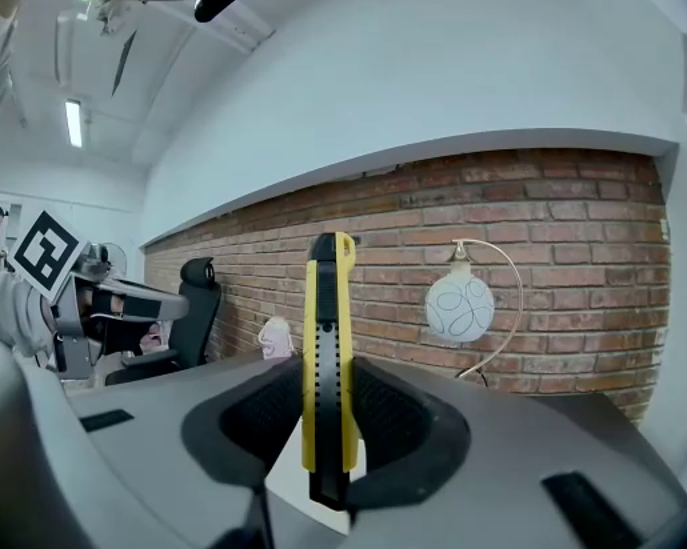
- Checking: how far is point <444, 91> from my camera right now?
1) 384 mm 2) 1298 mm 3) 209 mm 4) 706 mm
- 1
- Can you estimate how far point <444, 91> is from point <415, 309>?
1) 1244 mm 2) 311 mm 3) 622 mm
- 3
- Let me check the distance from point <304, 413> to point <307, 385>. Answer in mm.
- 16 mm.
